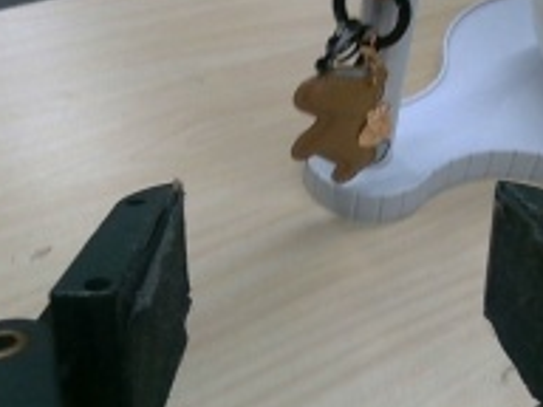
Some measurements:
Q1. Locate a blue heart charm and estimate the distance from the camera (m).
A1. I don't see a blue heart charm.

